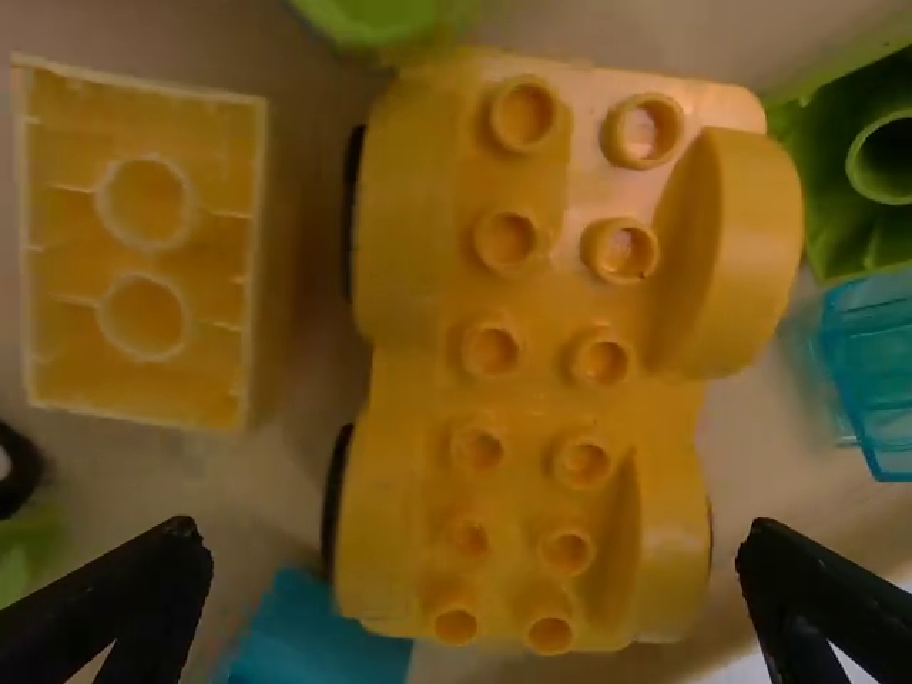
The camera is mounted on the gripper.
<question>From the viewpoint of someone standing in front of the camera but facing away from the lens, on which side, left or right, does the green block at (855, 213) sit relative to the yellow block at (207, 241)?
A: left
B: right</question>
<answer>B</answer>
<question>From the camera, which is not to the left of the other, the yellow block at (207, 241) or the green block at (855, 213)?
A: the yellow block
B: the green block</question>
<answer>B</answer>
